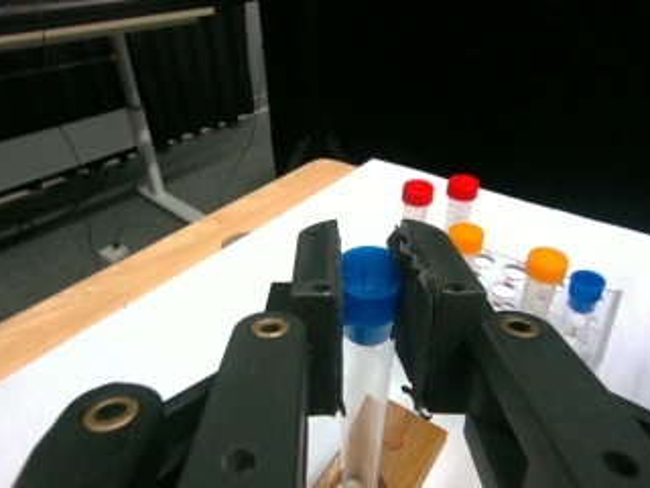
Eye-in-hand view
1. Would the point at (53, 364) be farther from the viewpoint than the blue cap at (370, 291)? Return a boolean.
True
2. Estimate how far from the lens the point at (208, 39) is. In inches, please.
Roughly 90.0 inches.
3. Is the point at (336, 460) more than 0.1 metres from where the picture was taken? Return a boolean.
True
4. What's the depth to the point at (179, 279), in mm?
Roughly 427 millimetres.
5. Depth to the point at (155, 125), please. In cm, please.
Roughly 221.9 centimetres.
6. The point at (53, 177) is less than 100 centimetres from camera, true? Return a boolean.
False
